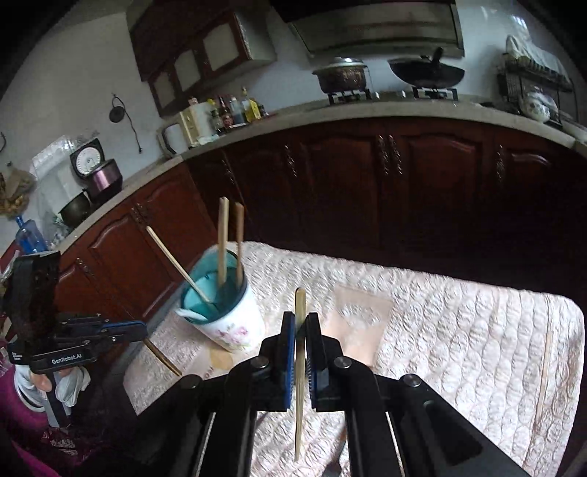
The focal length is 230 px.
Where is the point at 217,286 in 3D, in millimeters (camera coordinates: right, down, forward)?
(-139, 48, 376)

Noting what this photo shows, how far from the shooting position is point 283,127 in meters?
0.804

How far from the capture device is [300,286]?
0.415 meters

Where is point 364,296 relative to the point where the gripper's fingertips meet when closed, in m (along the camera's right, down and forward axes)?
(0.107, 0.024, 0.220)

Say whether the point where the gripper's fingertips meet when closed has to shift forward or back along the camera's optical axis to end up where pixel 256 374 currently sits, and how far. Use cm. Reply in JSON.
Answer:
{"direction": "back", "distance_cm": 5.5}

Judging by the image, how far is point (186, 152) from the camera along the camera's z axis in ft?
3.802

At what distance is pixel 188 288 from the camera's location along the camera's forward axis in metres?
0.348

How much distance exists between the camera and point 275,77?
113.5 cm

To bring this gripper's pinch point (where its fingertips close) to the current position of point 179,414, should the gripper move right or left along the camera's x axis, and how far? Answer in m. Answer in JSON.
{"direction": "left", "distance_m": 0.039}

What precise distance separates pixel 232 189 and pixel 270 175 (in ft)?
0.989

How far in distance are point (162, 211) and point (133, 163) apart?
27.33 inches

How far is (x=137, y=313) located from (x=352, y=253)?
131.2 cm

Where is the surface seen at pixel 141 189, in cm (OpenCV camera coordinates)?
(-89.0, -39.7, 102.4)

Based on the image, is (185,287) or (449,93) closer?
(185,287)

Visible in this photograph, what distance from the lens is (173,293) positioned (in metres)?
1.329

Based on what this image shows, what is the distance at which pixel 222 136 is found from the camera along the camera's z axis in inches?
38.68

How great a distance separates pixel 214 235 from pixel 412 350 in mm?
1544

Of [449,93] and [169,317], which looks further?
[449,93]

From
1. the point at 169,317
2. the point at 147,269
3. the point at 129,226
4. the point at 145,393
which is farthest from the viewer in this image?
the point at 147,269

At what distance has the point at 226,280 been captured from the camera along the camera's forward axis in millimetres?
367

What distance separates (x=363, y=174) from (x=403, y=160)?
174 millimetres

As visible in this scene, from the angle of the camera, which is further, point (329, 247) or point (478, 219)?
point (329, 247)

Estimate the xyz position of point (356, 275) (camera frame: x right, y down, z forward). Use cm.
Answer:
(9.8, 2.8, 36.6)

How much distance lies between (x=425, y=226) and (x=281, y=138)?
70.7cm

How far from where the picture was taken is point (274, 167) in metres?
0.985

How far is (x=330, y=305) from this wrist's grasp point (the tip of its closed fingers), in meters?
0.258

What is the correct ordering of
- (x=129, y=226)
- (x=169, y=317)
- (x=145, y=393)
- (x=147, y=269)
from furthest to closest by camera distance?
(x=147, y=269) → (x=129, y=226) → (x=169, y=317) → (x=145, y=393)
